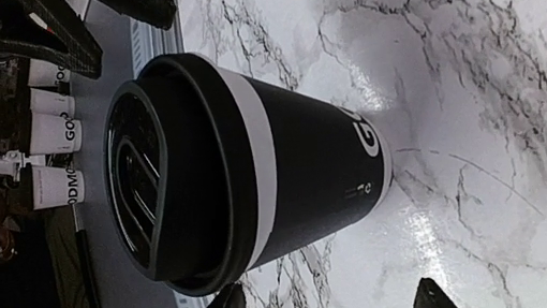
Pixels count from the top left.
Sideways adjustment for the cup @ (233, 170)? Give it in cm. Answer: Relative to the jaws, the side-to-side position of the cup @ (233, 170) is 2.6 cm to the left.
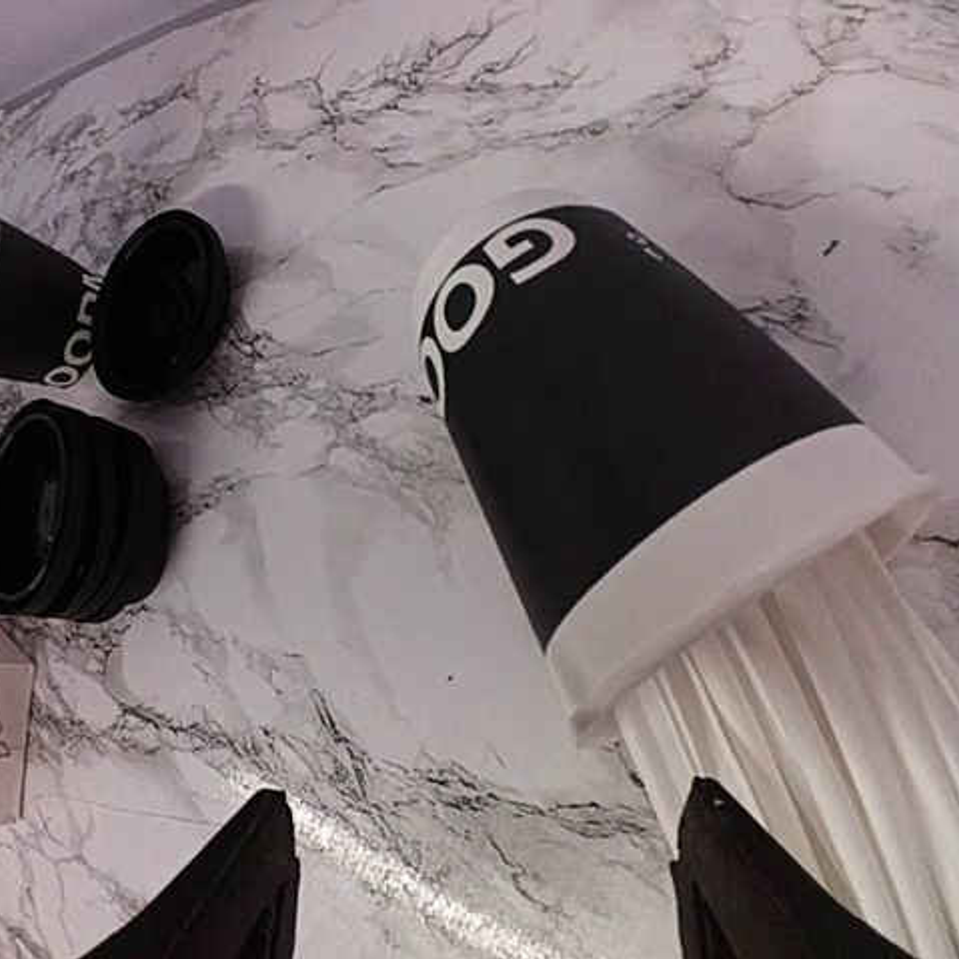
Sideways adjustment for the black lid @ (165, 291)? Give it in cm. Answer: Relative to the jaws, the side-to-side position of the black lid @ (165, 291) is 15.1 cm to the left.
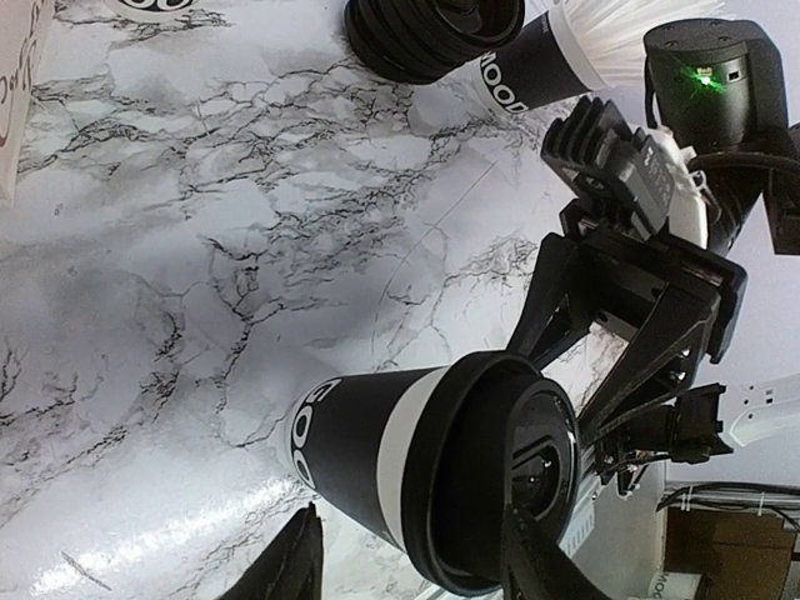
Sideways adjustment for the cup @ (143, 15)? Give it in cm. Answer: Relative to the jaws, the side-to-side position of the cup @ (143, 15) is 14.4 cm to the left.
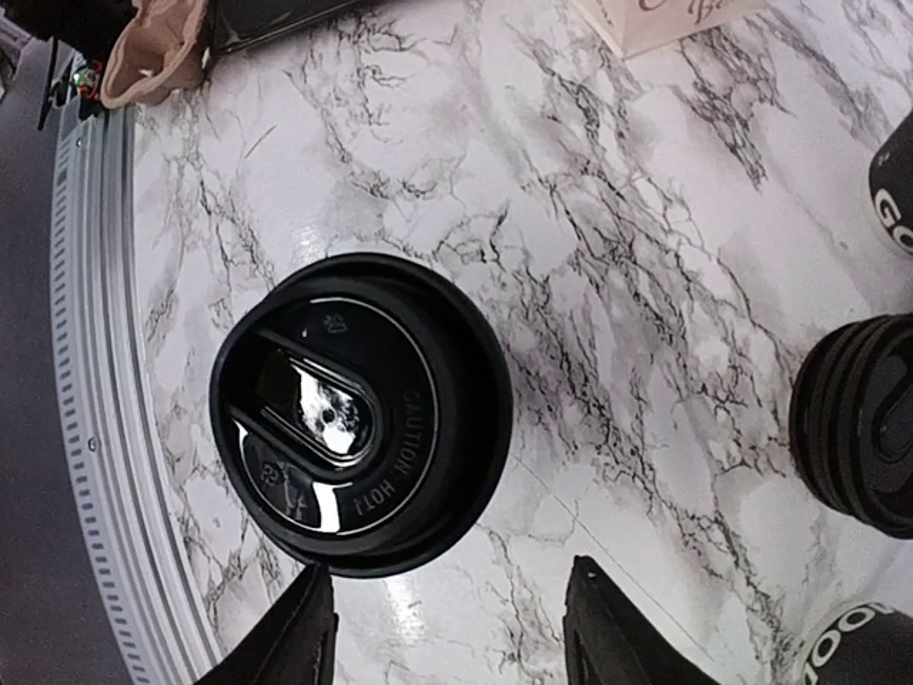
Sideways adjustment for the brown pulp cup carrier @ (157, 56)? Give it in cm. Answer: Relative to the jaws, the side-to-side position of the brown pulp cup carrier @ (157, 56) is 24.1 cm to the left.
